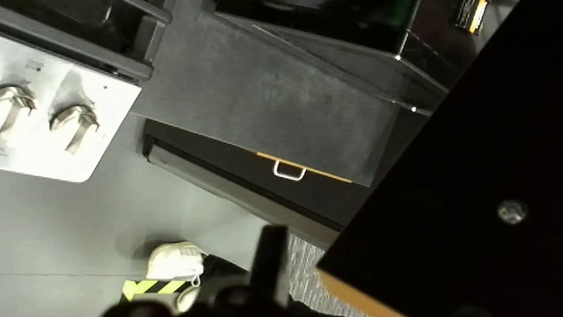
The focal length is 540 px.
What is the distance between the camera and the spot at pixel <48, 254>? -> The camera is 178.7 centimeters from the spot at pixel <48, 254>.
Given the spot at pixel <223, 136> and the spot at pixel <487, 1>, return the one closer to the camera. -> The spot at pixel <487, 1> is closer to the camera.
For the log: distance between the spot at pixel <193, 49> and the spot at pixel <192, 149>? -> It's about 99.1 centimeters.
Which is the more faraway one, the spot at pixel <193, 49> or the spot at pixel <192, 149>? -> The spot at pixel <192, 149> is more distant.
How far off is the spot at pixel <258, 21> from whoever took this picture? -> It's 71.1 centimeters away.
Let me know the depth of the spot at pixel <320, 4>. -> Maybe 64.6 centimeters.
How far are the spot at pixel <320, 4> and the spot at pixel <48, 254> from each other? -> It's about 146.3 centimeters.
